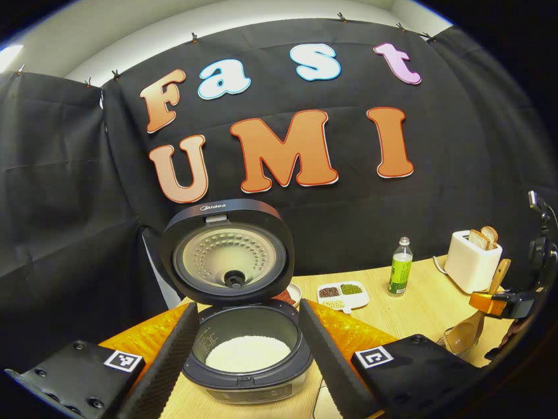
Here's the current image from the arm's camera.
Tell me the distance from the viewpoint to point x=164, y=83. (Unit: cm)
Around 76.1 cm.
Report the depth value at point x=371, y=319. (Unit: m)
I'd say 0.465 m.
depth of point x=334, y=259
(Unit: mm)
819 mm.
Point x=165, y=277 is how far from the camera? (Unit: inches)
About 42.9 in from the camera.
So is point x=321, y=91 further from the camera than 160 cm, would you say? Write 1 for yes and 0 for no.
0
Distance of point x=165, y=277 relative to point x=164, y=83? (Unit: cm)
Approximately 125.3 cm.
